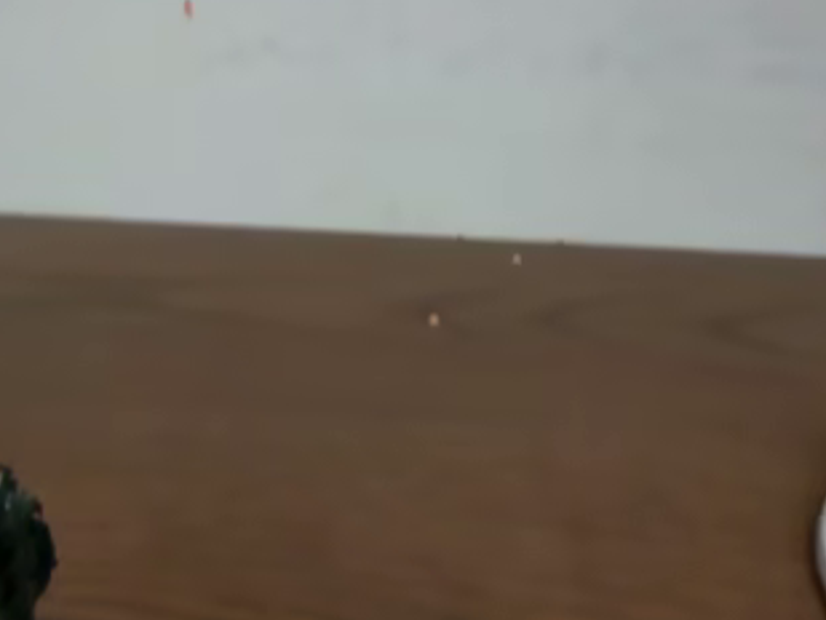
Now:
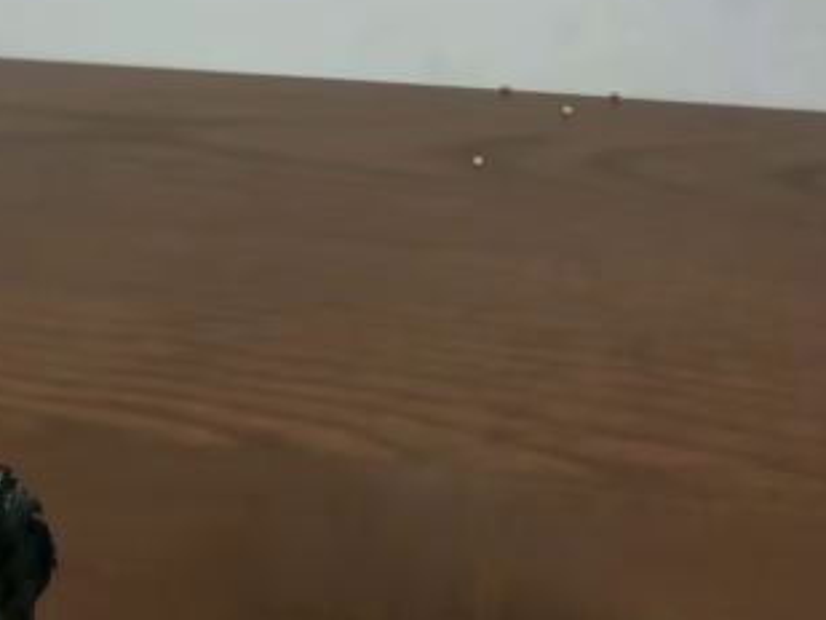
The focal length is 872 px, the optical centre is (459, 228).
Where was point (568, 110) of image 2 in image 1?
[517, 259]
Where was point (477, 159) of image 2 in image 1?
[433, 316]
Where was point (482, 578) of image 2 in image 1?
out of view
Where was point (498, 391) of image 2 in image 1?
[453, 571]
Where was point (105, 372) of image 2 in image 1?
[89, 564]
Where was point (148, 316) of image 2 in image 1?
[127, 501]
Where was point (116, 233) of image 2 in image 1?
[95, 409]
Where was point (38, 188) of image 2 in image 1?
[19, 360]
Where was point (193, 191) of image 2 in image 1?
[167, 359]
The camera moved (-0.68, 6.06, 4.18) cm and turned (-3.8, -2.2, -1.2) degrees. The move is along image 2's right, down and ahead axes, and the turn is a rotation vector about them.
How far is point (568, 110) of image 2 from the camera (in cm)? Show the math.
Match in image 1: (517, 259)
Lens distortion: small
Without the rotation = (517, 259) rotated by (3.8, 2.2, 1.2) degrees = (551, 203)
Disparity in y = 203 - 110 = 93 px
Pixels from centre = 203 - 228 = -25 px
Depth = (focal length * move down - pixels from centre * move ahead) / disparity = (872 * 6.06 - (-25) * 4.18) / 93 = (5284.32 - (-104.5)) / 93 = 5388.82 / 93 = 57.9 cm
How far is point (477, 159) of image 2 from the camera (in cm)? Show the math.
Match in image 1: (433, 316)
Lens distortion: small
Without the rotation = (433, 316) rotated by (3.8, 2.2, 1.2) degrees = (465, 258)
Disparity in y = 258 - 159 = 99 px
Pixels from centre = 258 - 228 = 30 px
Depth = (focal length * move down - pixels from centre * move ahead) / disparity = (872 * 6.06 - 30 * 4.18) / 99 = (5284.32 - 125.4) / 99 = 5158.92 / 99 = 52.1 cm
